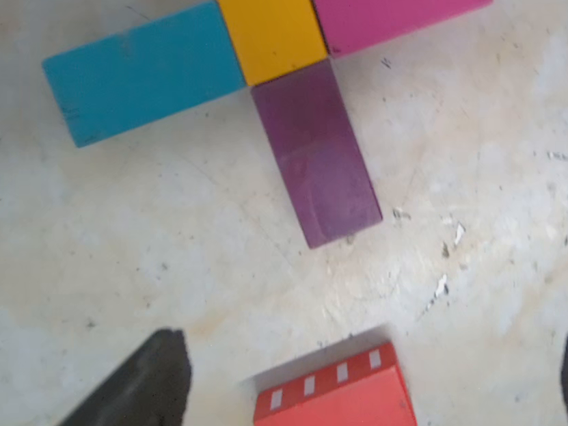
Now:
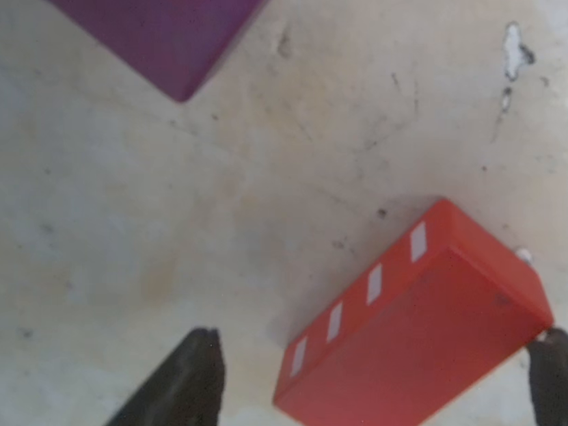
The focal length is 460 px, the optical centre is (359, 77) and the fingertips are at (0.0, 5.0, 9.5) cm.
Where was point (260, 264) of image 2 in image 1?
[273, 337]
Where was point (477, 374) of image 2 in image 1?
out of view
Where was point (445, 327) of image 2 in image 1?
[368, 409]
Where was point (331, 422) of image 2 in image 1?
out of view
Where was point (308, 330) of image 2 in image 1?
[283, 386]
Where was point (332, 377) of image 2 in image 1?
[298, 417]
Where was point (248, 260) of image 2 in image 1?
[268, 333]
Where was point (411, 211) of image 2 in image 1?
[368, 341]
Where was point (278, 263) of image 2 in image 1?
[282, 341]
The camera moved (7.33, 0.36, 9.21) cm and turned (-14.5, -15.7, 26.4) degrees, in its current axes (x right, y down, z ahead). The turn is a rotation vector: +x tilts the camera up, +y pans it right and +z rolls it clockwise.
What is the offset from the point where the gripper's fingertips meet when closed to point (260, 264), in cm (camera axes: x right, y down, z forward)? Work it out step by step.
Match in image 1: (273, 337)
Lens distortion: small
Corrected for the turn = (273, 337) rotated by (14.5, 15.7, -26.4) degrees = (488, 188)
Parallax in x = 488 - 260 = 228 px
Pixels from centre = 488 - 359 = 129 px
Depth = (focal length * move right - pixels from centre * move ahead) / parallax = (460 * 7.33 - 129 * 9.21) / 228 = (3371.8 - 1188.09) / 228 = 2183.71 / 228 = 9.6 cm
Right of the camera ~ -2.1 cm
Down from the camera ~ 3.6 cm
From the fingertips = (right, down, depth) - fingertips = (-2.1, 3.6, 9.6) - (0.0, 5.0, 9.5) = (-2.1, -1.4, 0.1) cm
If I closed now, would that point be between the fingertips? maybe
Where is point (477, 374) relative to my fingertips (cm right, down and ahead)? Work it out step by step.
Match in image 1: out of view, so can't triangulate
Depth ~ 9.1 cm
Right of the camera ~ 2.3 cm
Down from the camera ~ 5.5 cm
From the fingertips = (right, down, depth) - fingertips = (2.3, 5.5, 9.1) - (0.0, 5.0, 9.5) = (2.3, 0.5, -0.4) cm
If I closed now, would that point be between the fingertips? maybe
